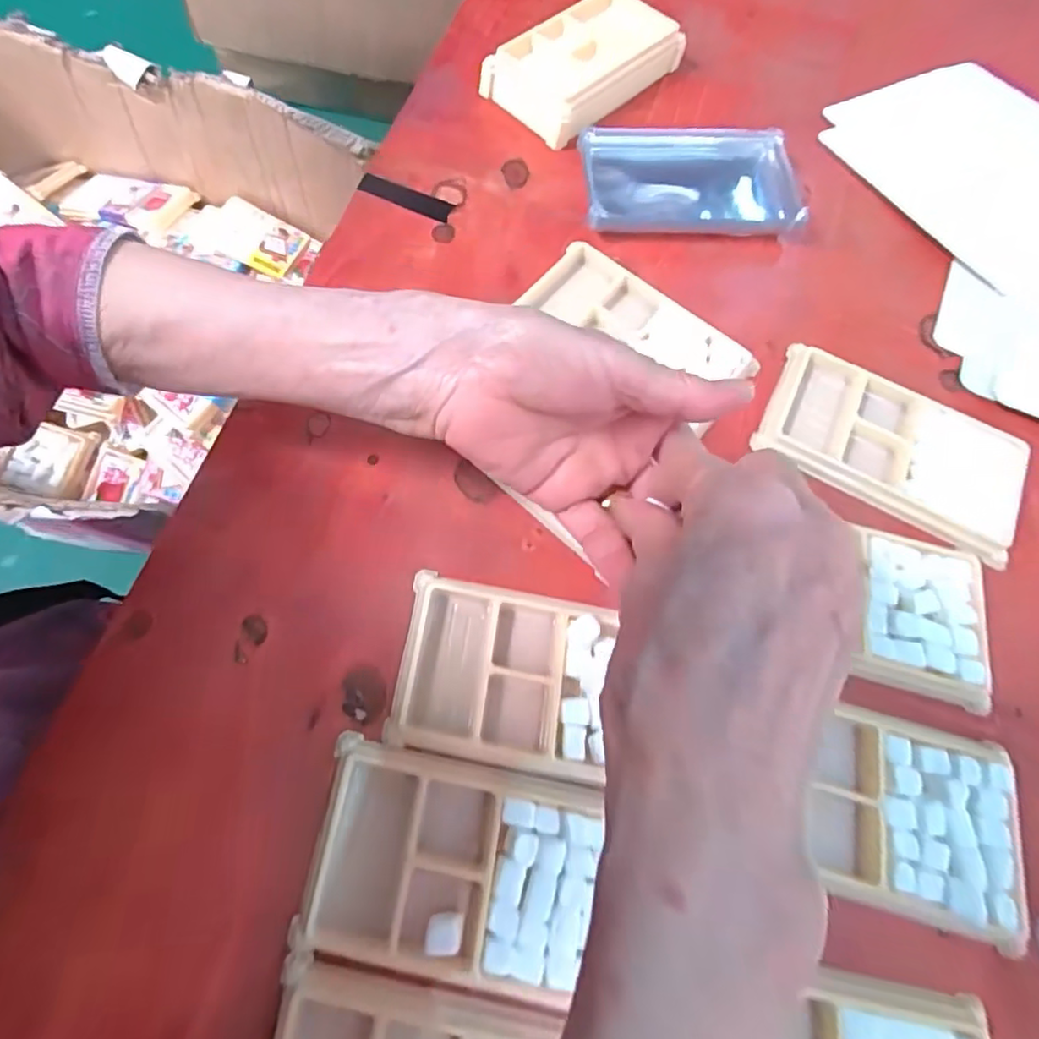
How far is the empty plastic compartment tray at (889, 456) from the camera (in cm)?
34.9
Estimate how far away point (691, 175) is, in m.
0.406
